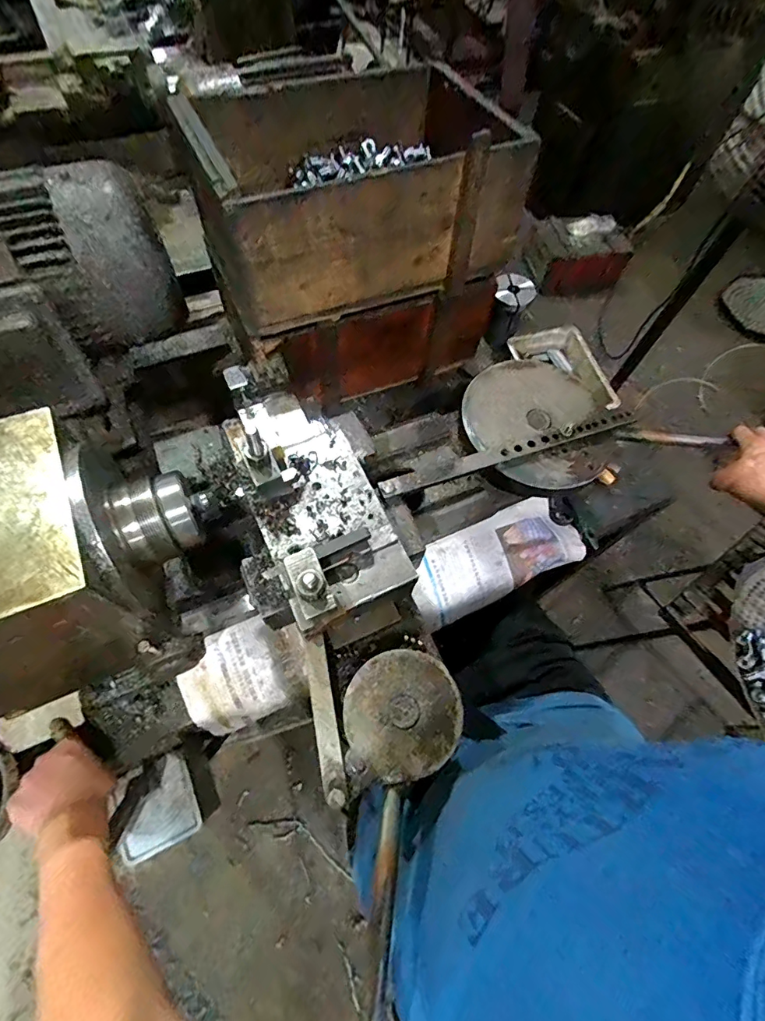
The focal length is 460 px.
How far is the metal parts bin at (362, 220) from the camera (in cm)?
57.1
